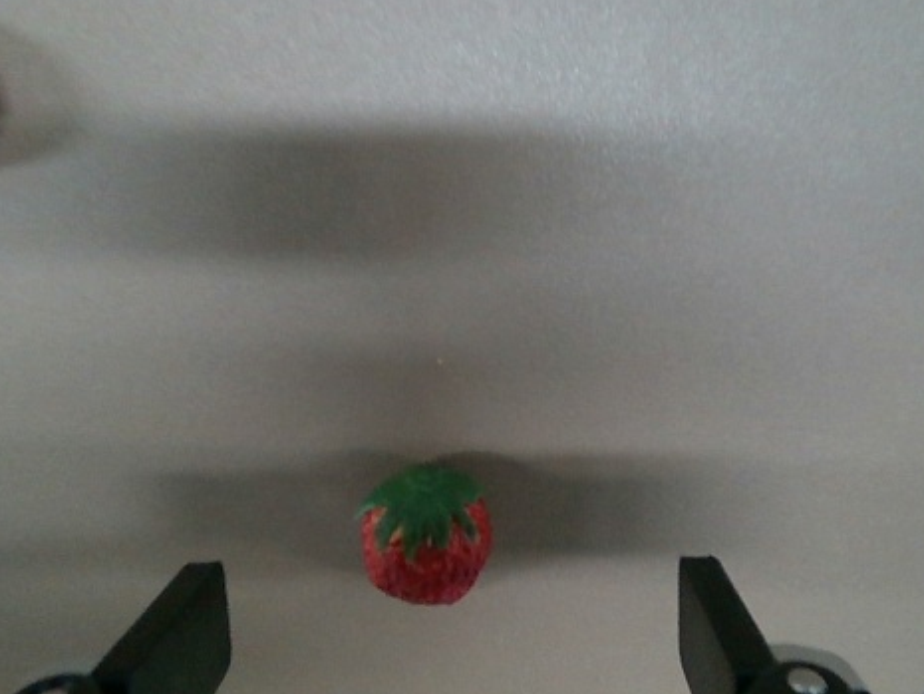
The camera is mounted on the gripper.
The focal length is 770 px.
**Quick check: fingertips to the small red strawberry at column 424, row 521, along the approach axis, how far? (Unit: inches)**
0.6 inches

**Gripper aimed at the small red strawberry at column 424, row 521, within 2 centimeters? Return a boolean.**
True

